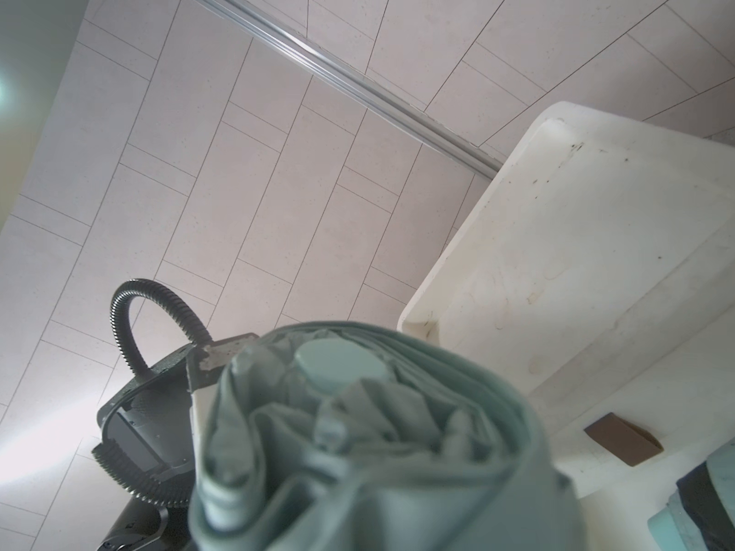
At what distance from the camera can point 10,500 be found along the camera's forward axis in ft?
1.758

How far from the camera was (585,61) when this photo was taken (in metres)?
0.404

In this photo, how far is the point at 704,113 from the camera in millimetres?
395

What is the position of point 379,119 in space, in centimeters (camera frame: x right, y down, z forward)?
(2.4, -29.6, 64.6)

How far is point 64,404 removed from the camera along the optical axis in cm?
55.5

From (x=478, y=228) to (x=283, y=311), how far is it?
0.432 meters

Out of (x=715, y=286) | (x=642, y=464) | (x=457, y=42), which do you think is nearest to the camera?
(x=715, y=286)

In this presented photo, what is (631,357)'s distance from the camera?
0.535ft

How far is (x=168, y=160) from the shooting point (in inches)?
23.20

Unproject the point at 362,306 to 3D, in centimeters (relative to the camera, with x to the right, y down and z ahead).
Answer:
(-1.2, 6.2, 64.9)

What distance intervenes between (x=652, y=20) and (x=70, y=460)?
3.448ft

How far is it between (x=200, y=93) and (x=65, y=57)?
234mm

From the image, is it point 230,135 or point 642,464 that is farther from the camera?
point 230,135

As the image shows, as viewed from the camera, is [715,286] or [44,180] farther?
[44,180]

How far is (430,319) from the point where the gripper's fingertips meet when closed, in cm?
28.9

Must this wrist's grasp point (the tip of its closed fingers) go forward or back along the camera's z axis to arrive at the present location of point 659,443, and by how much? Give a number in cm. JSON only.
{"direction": "forward", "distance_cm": 8.7}

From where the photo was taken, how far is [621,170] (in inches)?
8.66

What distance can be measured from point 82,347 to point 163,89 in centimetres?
47.6

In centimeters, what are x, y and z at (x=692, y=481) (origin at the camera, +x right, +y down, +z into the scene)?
(21.7, 12.8, 20.4)

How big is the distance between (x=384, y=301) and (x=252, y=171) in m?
0.361

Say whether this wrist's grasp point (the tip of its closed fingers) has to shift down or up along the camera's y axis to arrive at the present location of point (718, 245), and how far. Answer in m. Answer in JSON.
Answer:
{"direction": "up", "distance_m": 0.068}

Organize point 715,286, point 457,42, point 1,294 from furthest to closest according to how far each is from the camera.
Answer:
point 1,294 → point 457,42 → point 715,286

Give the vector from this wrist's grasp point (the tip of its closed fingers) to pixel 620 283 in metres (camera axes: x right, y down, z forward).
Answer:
(0.156, -0.050, 0.099)

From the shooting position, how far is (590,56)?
1.298 feet

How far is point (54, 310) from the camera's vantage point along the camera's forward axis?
1.822 ft

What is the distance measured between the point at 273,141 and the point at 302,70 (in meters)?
0.142

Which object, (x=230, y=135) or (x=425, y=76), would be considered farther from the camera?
(x=230, y=135)
